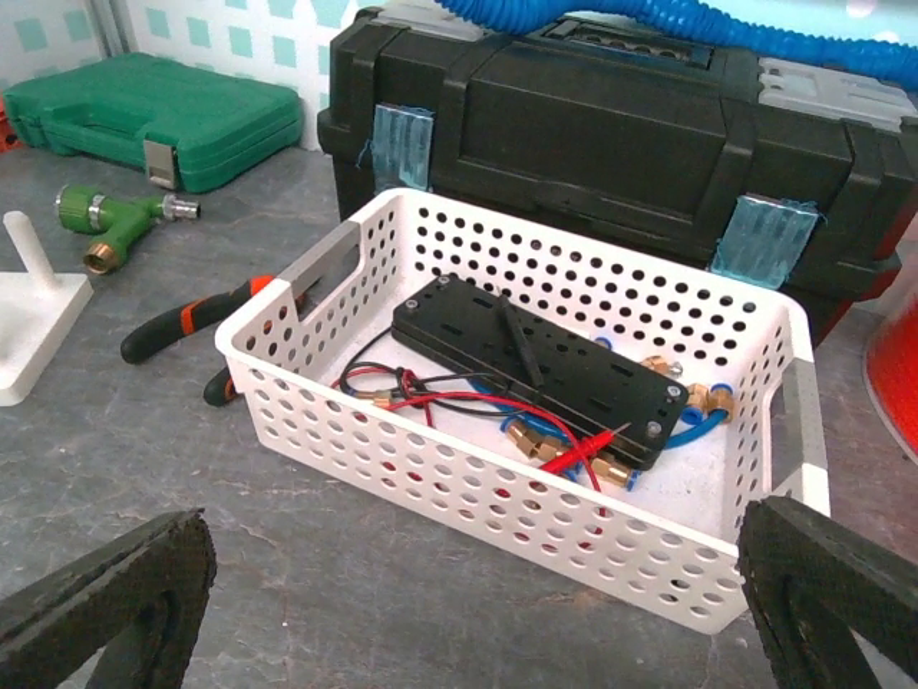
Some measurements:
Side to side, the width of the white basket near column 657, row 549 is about 11.5 in.
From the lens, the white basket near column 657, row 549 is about 9.3 in away.
